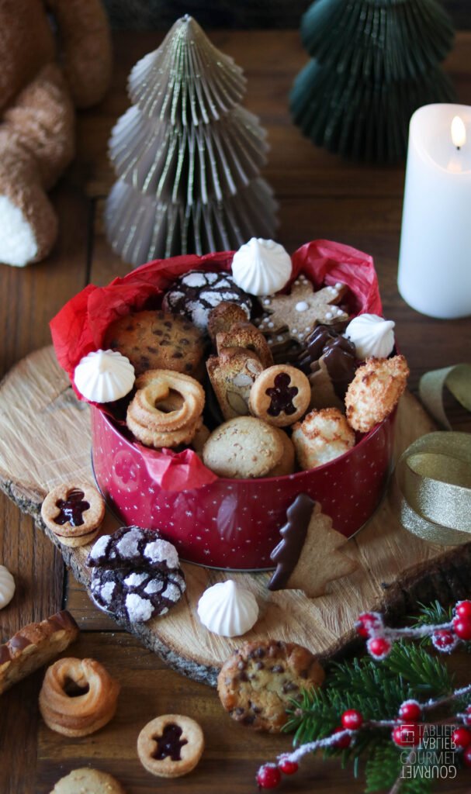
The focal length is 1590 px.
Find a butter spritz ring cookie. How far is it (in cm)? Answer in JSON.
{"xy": [77, 696], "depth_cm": 96.6}
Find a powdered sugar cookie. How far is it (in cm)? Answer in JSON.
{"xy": [135, 574], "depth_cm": 98.3}
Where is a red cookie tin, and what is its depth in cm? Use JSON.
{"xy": [181, 475], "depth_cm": 94.0}
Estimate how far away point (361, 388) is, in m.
0.969
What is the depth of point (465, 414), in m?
1.112
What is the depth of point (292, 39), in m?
1.349
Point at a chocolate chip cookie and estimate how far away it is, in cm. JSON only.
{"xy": [266, 682], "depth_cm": 94.9}
